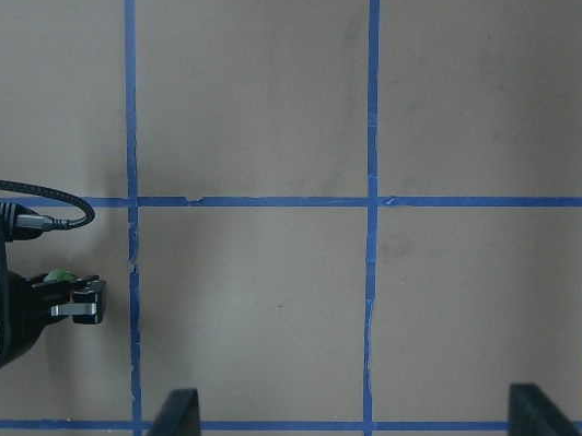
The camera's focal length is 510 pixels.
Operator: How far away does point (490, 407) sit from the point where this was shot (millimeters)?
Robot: around 529 millimeters
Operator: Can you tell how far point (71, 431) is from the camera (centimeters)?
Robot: around 54.6 centimeters
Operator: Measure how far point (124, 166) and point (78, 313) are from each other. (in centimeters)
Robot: around 15.2 centimeters
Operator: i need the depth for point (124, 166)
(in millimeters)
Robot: around 520 millimeters
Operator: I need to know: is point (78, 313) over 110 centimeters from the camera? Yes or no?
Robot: no
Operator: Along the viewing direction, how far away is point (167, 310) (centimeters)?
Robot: around 53.1 centimeters
